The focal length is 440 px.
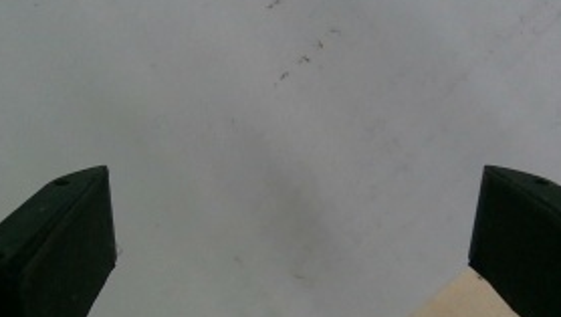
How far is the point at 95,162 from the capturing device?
0.189m

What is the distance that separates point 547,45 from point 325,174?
112mm

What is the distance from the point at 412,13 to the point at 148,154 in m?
0.131

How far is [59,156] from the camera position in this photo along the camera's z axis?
188mm

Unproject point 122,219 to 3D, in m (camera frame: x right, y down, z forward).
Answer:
(-0.070, 0.027, 0.190)

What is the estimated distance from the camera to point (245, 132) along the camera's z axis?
192 millimetres

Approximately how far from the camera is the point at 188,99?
0.626 feet

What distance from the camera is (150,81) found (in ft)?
0.623

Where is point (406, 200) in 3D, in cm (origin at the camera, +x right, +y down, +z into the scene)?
(5.5, 1.9, 19.5)

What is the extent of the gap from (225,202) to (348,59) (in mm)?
82

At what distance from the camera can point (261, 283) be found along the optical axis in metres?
0.193

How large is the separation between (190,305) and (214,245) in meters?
0.029

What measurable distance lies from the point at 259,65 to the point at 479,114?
0.098m

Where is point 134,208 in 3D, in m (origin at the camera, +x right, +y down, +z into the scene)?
(-0.065, 0.022, 0.190)

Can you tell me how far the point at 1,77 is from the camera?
7.36 inches

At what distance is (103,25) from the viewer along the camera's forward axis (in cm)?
18.9

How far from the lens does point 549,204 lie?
0.262 ft

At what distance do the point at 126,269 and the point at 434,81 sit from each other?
0.521ft
